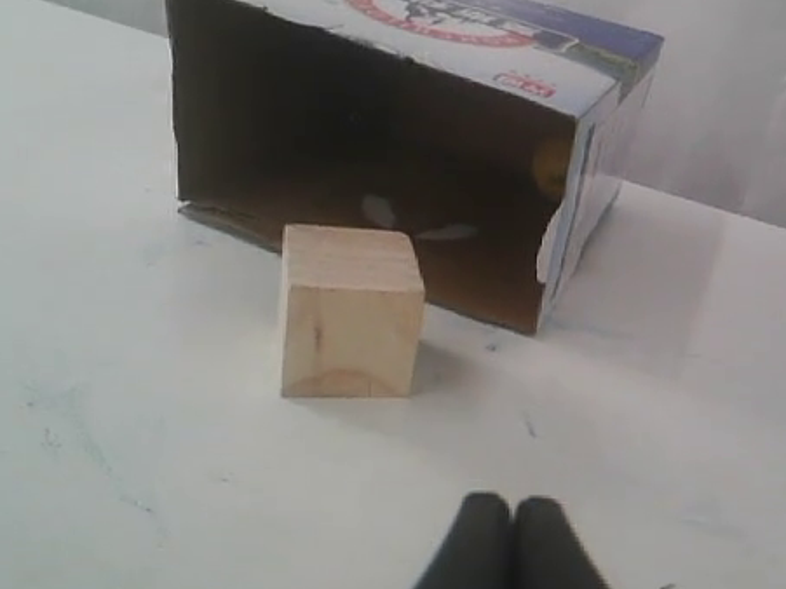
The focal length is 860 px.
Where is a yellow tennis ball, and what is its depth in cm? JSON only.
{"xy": [553, 164], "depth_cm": 42.9}
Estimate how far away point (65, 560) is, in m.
0.301
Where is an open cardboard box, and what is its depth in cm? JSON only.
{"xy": [480, 56], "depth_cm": 46.2}
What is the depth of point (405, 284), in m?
0.386
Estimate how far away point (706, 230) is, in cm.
66.3
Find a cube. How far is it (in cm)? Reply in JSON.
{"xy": [351, 311], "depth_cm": 38.0}
